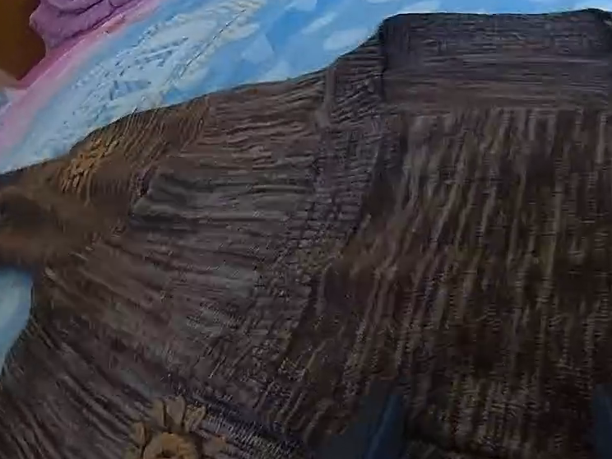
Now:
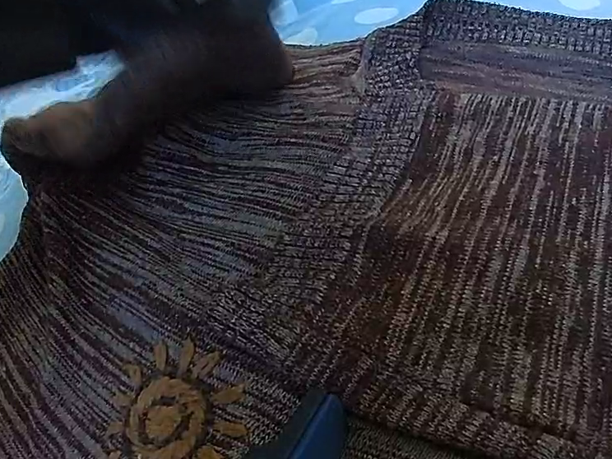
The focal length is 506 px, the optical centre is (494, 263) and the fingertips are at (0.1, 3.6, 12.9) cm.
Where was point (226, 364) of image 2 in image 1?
[212, 417]
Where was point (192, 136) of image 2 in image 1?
[173, 193]
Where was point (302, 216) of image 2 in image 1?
[271, 266]
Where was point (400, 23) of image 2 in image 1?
[359, 48]
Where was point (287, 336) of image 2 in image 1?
[255, 386]
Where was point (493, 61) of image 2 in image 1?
[452, 74]
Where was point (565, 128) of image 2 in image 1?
[517, 140]
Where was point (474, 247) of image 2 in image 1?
[422, 279]
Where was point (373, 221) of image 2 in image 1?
[331, 264]
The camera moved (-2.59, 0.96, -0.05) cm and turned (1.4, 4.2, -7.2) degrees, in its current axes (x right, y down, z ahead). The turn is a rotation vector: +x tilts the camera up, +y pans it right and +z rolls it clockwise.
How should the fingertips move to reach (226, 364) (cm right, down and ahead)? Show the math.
Same point in image 1: (212, 417)
Lens distortion: too large to triangulate
Estimated depth ≈ 12.2 cm
Right of the camera ≈ -7.3 cm
Down from the camera ≈ 2.8 cm
From the fingertips = (right, down, depth) − fingertips = (-7.3, 2.8, 12.2) − (0.1, 3.6, 12.9) = (-7.4, -0.8, -0.7) cm
Would closing now pinch that exact spot? no
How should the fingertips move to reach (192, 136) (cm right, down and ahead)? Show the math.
Same point in image 1: (173, 193)
Lens distortion: too large to triangulate
Estimated depth ≈ 20.0 cm
Right of the camera ≈ -14.1 cm
Down from the camera ≈ -5.9 cm
From the fingertips = (right, down, depth) − fingertips = (-14.1, -5.9, 20.0) − (0.1, 3.6, 12.9) = (-14.2, -9.5, 7.1) cm
Would closing now pinch that exact spot? no
